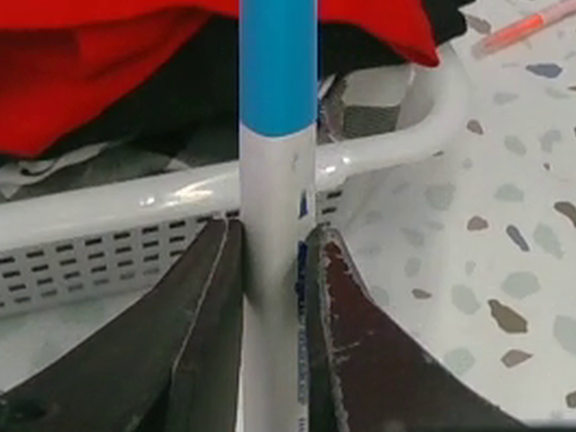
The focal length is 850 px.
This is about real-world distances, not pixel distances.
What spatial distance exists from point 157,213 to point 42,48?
63 millimetres

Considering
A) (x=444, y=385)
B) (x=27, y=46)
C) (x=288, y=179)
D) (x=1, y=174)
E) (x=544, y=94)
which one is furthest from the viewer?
(x=544, y=94)

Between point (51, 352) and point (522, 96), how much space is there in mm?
283

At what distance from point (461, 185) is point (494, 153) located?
1.24 inches

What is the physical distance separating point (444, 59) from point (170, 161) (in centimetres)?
11.3

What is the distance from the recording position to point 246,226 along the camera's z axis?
142 millimetres

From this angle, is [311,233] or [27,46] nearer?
[311,233]

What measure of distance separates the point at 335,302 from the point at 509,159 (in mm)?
353

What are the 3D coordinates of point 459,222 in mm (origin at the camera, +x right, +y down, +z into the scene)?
(84, 3, 413)

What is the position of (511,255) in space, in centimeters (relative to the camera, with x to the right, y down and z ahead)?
(10.6, 1.8, 40.1)

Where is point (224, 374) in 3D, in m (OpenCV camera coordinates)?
(-0.008, 0.020, 0.110)

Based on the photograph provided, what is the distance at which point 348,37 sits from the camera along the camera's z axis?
0.281m

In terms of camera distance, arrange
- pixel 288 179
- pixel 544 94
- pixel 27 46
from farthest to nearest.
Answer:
1. pixel 544 94
2. pixel 27 46
3. pixel 288 179

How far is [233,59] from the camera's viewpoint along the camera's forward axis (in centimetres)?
27.2

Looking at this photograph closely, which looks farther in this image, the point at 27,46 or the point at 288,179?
the point at 27,46

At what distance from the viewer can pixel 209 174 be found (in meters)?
0.283

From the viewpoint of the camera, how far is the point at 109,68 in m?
0.262

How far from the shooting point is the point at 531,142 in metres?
0.449

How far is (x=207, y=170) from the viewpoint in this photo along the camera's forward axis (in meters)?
0.285

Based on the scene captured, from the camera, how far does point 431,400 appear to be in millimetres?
79

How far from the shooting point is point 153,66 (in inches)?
10.52

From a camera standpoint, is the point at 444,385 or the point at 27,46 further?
the point at 27,46

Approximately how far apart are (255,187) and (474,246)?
0.925 feet
